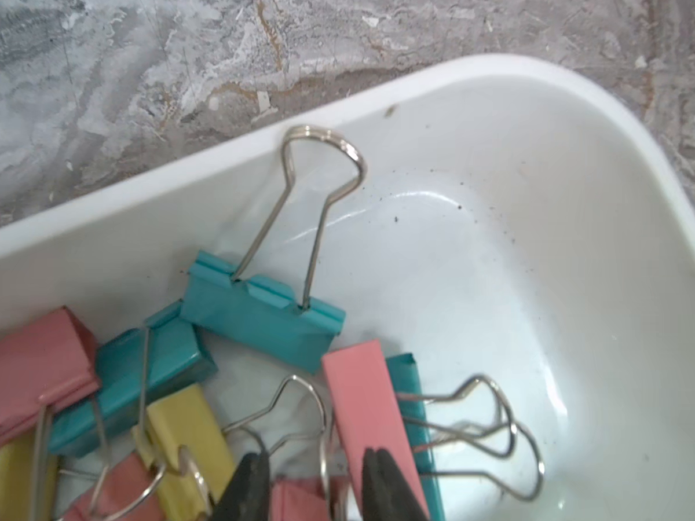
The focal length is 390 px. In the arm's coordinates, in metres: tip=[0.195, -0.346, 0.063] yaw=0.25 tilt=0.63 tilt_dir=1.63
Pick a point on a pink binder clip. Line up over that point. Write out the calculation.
Pink binder clip: at (366, 405)
Spot straight below the gripper: (297, 410)
Gap right in the picture ≈ 0.018 m
Gap up in the picture ≈ 0.008 m
Picture right, in the arm's axes = (cos(yaw), sin(yaw)) = (cos(0.25), sin(0.25)) = (0.969, 0.247)
Picture up, in the arm's axes = (-sin(yaw), cos(yaw)) = (-0.247, 0.969)
Move = gap right * picture right + gap up * picture up = 0.018 * (0.969, 0.247) + 0.008 * (-0.247, 0.969) = (0.015, 0.012) m
New position = tip + move = (0.195, -0.346) + (0.015, 0.012) = (0.210, -0.334) m
Length of the move = sqrt(0.015^2 + 0.012^2) = 0.019 m
Lined up before moving (within 0.02 m)? 0.019 < 0.02, so yes
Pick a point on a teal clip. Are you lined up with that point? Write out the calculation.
Teal clip: at (250, 311)
Spot straight below the gripper: (297, 410)
Gap right in the picture ≈ -0.018 m
Gap up in the picture ≈ 0.035 m
Picture right, in the arm's axes = (cos(yaw), sin(yaw)) = (cos(0.25), sin(0.25)) = (0.969, 0.247)
Picture up, in the arm's axes = (-sin(yaw), cos(yaw)) = (-0.247, 0.969)
Move = gap right * picture right + gap up * picture up = -0.018 * (0.969, 0.247) + 0.035 * (-0.247, 0.969) = (-0.026, 0.029) m
New position = tip + move = (0.195, -0.346) + (-0.026, 0.029) = (0.169, -0.317) m
Length of the move = sqrt((-0.026)^2 + 0.029^2) = 0.039 m
Lined up (within 0.02 m)? 0.039 >= 0.02, so no
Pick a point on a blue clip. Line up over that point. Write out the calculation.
Blue clip: at (180, 364)
Spot straight below the gripper: (297, 410)
Gap right in the picture ≈ -0.039 m
Gap up in the picture ≈ 0.019 m
Picture right, in the arm's axes = (cos(yaw), sin(yaw)) = (cos(0.25), sin(0.25)) = (0.969, 0.247)
Picture up, in the arm's axes = (-sin(yaw), cos(yaw)) = (-0.247, 0.969)
Move = gap right * picture right + gap up * picture up = -0.039 * (0.969, 0.247) + 0.019 * (-0.247, 0.969) = (-0.042, 0.009) m
New position = tip + move = (0.195, -0.346) + (-0.042, 0.009) = (0.153, -0.337) m
Length of the move = sqrt((-0.042)^2 + 0.009^2) = 0.043 m
Lined up before moving (within 0.02 m)? 0.043 >= 0.02, so no
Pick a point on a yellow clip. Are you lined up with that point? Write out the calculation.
Yellow clip: at (3, 465)
Spot straight below the gripper: (297, 410)
Gap right in the picture ≈ -0.088 m
Gap up in the picture ≈ -0.006 m
Picture right, in the arm's axes = (cos(yaw), sin(yaw)) = (cos(0.25), sin(0.25)) = (0.969, 0.247)
Picture up, in the arm's axes = (-sin(yaw), cos(yaw)) = (-0.247, 0.969)
Move = gap right * picture right + gap up * picture up = -0.088 * (0.969, 0.247) + (-0.006) * (-0.247, 0.969) = (-0.084, -0.028) m
New position = tip + move = (0.195, -0.346) + (-0.084, -0.028) = (0.111, -0.374) m
Length of the move = sqrt((-0.084)^2 + (-0.028)^2) = 0.089 m
Lined up (within 0.02 m)? 0.089 >= 0.02, so no
